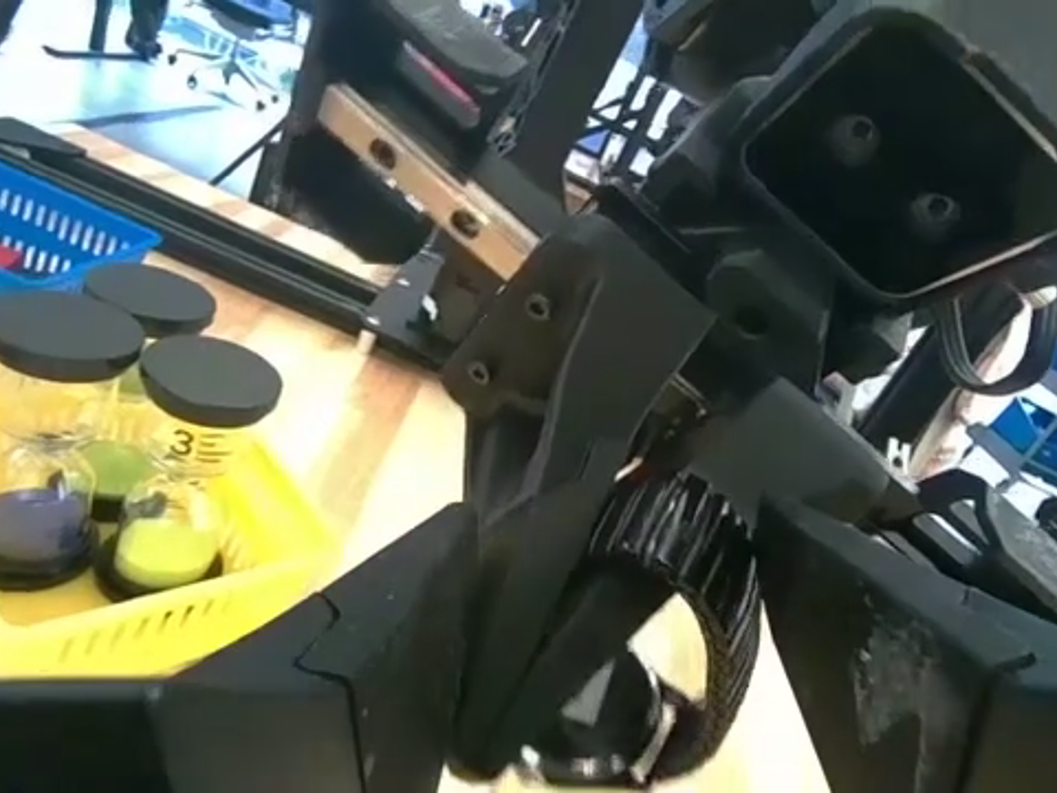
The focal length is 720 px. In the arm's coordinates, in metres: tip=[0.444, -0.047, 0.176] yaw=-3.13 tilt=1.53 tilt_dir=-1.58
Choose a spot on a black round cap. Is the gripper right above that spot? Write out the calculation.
Black round cap: at (58, 338)
Spot straight below the gripper: (625, 527)
Gap right in the image ≈ -0.151 m
Gap up in the image ≈ 0.121 m
Image right, in the arm's axes = (cos(yaw), sin(yaw)) = (cos(-3.13), sin(-3.13)) = (-1.000, -0.012)
Image up, in the arm's axes = (-sin(yaw), cos(yaw)) = (0.012, -1.000)
Move = gap right × image right + gap up × image up = -0.151 × (-1.000, -0.012) + 0.121 × (0.012, -1.000) = (0.152, -0.119) m
Goal = tip + move = (0.444, -0.047) + (0.152, -0.119) = (0.596, -0.166) m
Length of the move = √(0.152² + (-0.119)²) = 0.193 m
Lined up (within 0.02 m)? 0.193 ≥ 0.02, so no
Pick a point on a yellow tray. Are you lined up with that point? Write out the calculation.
Yellow tray: at (53, 631)
Spot straight below the gripper: (625, 527)
Gap right in the image ≈ -0.105 m
Gap up in the image ≈ 0.063 m (measured in the arm's xy plane; from this camera angle, the point appears below the landing spot)
Image right, in the arm's axes = (cos(yaw), sin(yaw)) = (cos(-3.13), sin(-3.13)) = (-1.000, -0.012)
Image up, in the arm's axes = (-sin(yaw), cos(yaw)) = (0.012, -1.000)
Move = gap right × image right + gap up × image up = -0.105 × (-1.000, -0.012) + 0.063 × (0.012, -1.000) = (0.106, -0.062) m
Goal = tip + move = (0.444, -0.047) + (0.106, -0.062) = (0.550, -0.109) m
Length of the move = √(0.106² + (-0.062)²) = 0.123 m
Lined up (within 0.02 m)? 0.123 ≥ 0.02, so no
